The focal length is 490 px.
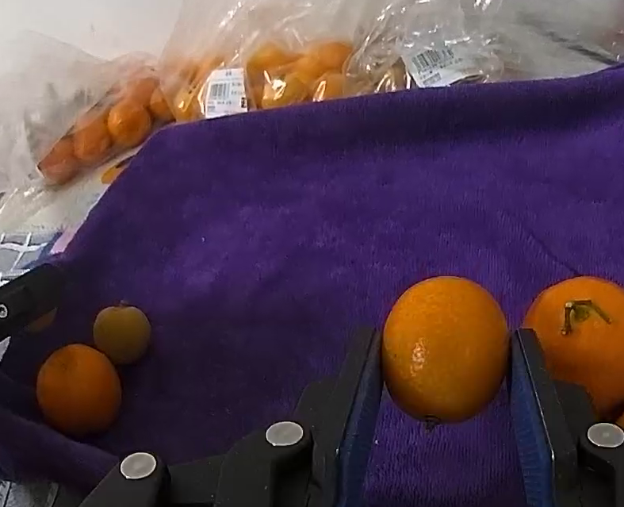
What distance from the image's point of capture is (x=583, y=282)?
12.4 centimetres

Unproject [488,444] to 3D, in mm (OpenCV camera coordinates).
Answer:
(52, 61, 136)

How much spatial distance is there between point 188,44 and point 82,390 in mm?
284

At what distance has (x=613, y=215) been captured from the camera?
174mm

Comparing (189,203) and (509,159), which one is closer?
(509,159)

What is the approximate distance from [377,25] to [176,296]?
0.20 m

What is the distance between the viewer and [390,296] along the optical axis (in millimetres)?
191

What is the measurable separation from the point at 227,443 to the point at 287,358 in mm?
41

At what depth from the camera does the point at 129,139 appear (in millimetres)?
399

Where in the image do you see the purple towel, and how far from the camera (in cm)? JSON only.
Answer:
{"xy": [436, 194], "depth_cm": 22.2}

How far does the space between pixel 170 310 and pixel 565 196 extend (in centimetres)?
19.3

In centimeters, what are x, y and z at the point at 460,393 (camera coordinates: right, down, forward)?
(3.1, 3.1, 10.0)

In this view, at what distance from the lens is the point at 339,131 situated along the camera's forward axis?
25.7 cm

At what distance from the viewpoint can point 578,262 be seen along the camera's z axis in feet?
0.55

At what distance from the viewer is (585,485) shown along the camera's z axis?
6.3 cm

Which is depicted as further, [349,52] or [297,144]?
[349,52]

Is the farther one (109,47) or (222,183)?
(109,47)

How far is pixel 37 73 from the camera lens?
0.33 metres
